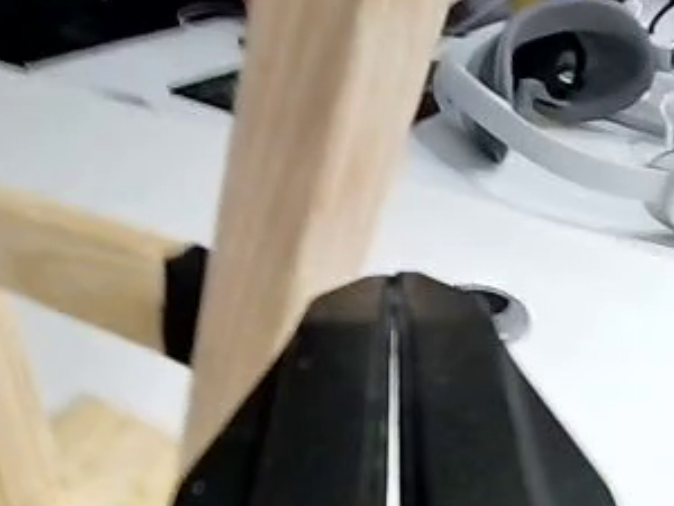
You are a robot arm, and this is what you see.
Prompt: What's the range from the camera to pixel (176,293)? Use centimeters. Number only.
Response: 16.2

Prompt: If you stretched a string from pixel (279,381) straight to pixel (353,43), how long would it be? Use centimeters. Number only.
Response: 5.8

Prompt: Which one's nearer, pixel (524,408) or pixel (223,46)?
Response: pixel (524,408)

Prompt: Report the depth value at pixel (295,340). Use centimeters. Number only.
Response: 8.0

Prompt: camera to pixel (279,381) distance pls
Use centimeters. Number only.
Response: 7.3

